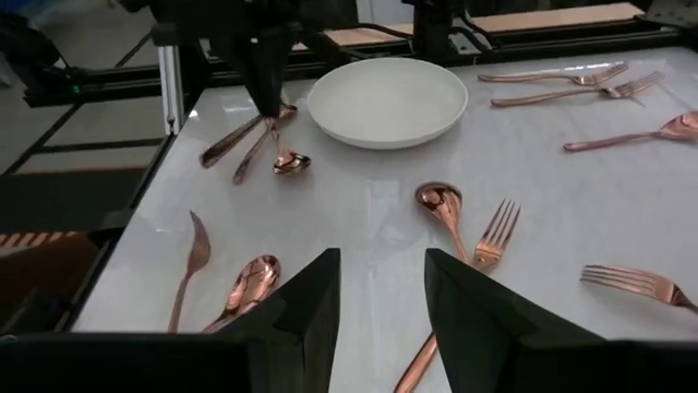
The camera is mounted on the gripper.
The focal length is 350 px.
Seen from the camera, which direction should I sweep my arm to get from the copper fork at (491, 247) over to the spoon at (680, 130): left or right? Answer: right
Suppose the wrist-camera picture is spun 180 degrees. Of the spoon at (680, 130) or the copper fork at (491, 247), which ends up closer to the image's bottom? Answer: the spoon
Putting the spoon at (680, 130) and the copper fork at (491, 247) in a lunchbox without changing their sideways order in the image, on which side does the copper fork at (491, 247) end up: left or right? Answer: left
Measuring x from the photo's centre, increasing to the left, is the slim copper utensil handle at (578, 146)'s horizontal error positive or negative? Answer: negative
